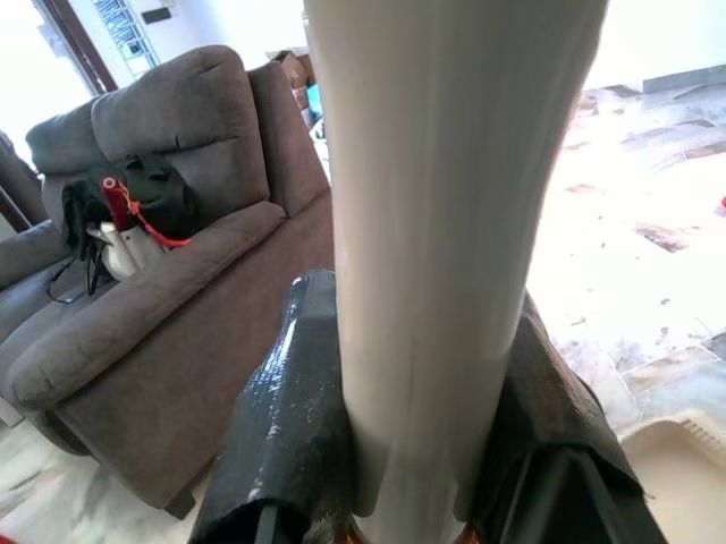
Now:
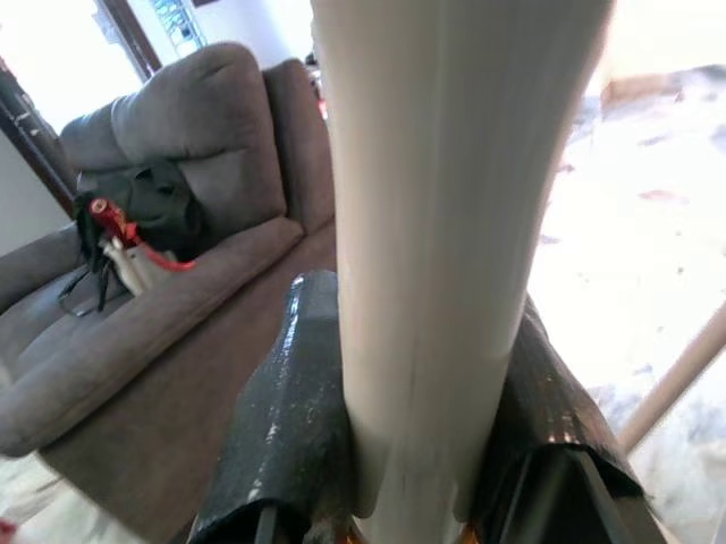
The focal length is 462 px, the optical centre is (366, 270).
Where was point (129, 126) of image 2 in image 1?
[115, 122]
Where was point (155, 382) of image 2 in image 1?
[163, 343]
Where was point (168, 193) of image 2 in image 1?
[163, 179]
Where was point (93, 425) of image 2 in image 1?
[107, 382]
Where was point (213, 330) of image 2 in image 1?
[212, 297]
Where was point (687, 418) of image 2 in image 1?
[612, 350]
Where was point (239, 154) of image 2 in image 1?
[230, 143]
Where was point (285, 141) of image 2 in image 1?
[268, 133]
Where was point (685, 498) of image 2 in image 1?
[613, 406]
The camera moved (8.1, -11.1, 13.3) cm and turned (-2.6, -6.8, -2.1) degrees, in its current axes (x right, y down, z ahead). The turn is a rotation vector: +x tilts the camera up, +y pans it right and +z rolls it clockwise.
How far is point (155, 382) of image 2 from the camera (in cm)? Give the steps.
In image 1: (163, 343)
Lens distortion: small
With the camera's turn undone = (163, 343) rotated by (2.6, 6.8, 2.1) degrees = (224, 313)
Parallax in x = 224 − 155 = 69 px
Pixels from centre = 224 − 366 = -142 px
Depth = (focal length × move right − pixels from centre × move ahead) / parallax = (462 × 8.1 − (-142) × 13.3) / 69 = (3742.2 − (-1888.6)) / 69 = 5630.8 / 69 = 81.6 cm
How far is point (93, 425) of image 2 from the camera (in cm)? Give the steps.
In image 1: (107, 382)
Lens distortion: small
With the camera's turn undone = (107, 382) rotated by (2.6, 6.8, 2.1) degrees = (174, 346)
Parallax in x = 174 − 93 = 81 px
Pixels from centre = 174 − 366 = -192 px
Depth = (focal length × move right − pixels from centre × move ahead) / parallax = (462 × 8.1 − (-192) × 13.3) / 81 = (3742.2 − (-2553.6)) / 81 = 6295.8 / 81 = 77.7 cm
